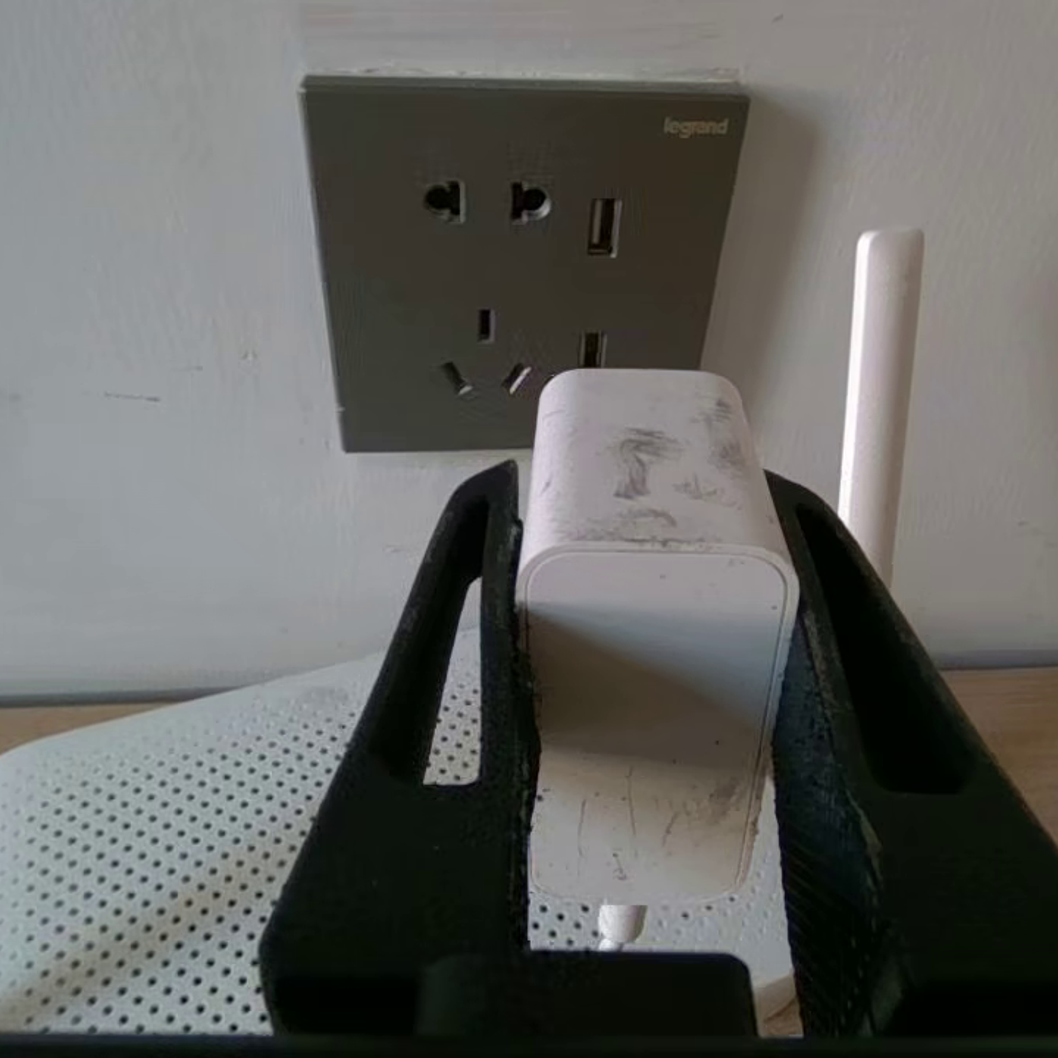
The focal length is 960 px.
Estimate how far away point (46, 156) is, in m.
0.20
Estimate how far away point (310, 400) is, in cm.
24.0
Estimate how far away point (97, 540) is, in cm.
26.6
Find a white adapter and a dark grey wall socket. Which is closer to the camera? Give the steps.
White adapter: pixel (656, 616), depth ≈ 9.7 cm
Dark grey wall socket: pixel (520, 256), depth ≈ 20.9 cm
Comparison: 9.7 < 20.9
Closer: white adapter
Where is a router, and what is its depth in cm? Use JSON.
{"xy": [128, 867], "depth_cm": 24.8}
